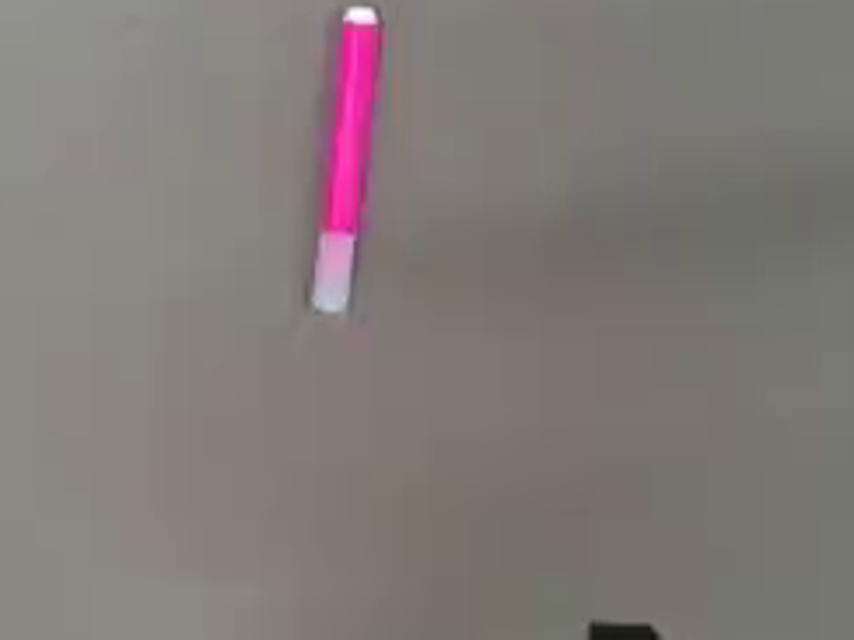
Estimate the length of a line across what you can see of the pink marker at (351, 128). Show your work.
Real size ≈ 13.1 cm
Edges: (330, 313), (365, 7)
Apparent size = sqrt((365 - 330)^2 + (313 - 7)^2) = 308 px
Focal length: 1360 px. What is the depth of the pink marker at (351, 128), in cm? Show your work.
Depth = focal length * real size / apparent size = 1360 * 13.1 / 308 = 57.8 cm
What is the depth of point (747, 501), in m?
0.623
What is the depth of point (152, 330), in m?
0.604
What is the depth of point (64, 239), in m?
0.595
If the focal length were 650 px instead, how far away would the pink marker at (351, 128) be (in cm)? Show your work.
Depth = focal length * real size / apparent size = 650 * 13.1 / 308 = 27.6 cm
